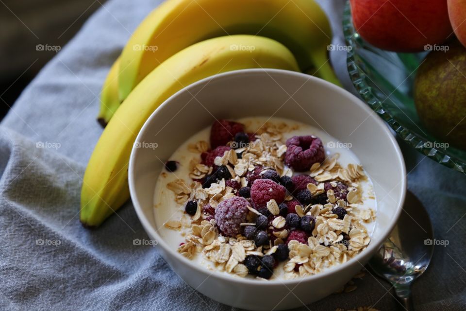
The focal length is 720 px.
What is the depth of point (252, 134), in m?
0.416
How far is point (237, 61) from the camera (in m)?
0.413
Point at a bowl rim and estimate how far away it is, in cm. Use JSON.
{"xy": [248, 280], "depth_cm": 32.8}
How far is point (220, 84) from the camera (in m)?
0.403
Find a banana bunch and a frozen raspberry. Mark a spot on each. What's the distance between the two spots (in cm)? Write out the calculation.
Banana bunch: pixel (156, 93), depth ≈ 40.2 cm
Frozen raspberry: pixel (304, 152), depth ≈ 39.2 cm
Offset in the image plane ≈ 8.8 cm
Depth offset = 40.2 - 39.2 = 1.0 cm
Straight-line distance = sqrt(offset in the image plane^2 + depth offset^2) = sqrt(8.8^2 + 1.0^2) = 8.9 cm
